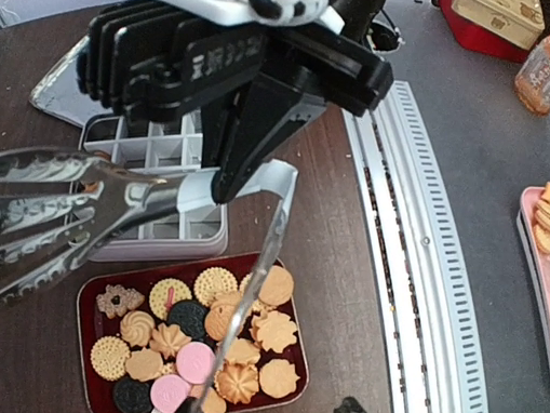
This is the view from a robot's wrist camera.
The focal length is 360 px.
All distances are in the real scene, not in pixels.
Point (213, 147) and point (420, 155) are 40.8 cm apart.
The photo places point (420, 155) at a depth of 49.6 cm.
In the real scene, point (236, 205) and point (345, 234) are separated by 13.8 cm, point to point.
The camera's distance to point (320, 275) comes out to 41.3 cm.
The camera's distance to point (83, 36) comes out to 57.7 cm.
